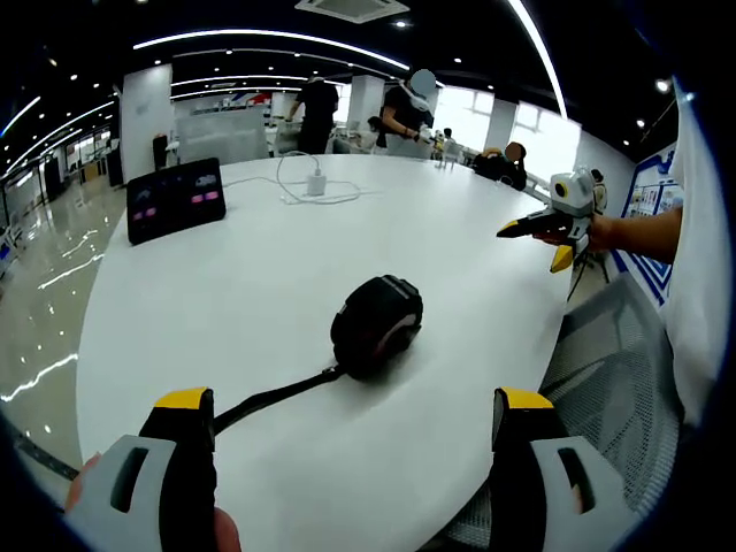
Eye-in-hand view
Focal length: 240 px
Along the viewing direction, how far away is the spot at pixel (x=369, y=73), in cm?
460.2 centimeters
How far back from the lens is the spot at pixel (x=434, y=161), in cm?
155.1 centimeters
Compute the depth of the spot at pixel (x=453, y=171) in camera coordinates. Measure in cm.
134.3 centimeters
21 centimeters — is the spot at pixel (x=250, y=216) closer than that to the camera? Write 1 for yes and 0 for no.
0
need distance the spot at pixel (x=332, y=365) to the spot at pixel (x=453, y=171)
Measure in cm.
147.6 centimeters
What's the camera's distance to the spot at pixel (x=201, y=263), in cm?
31.7 centimeters
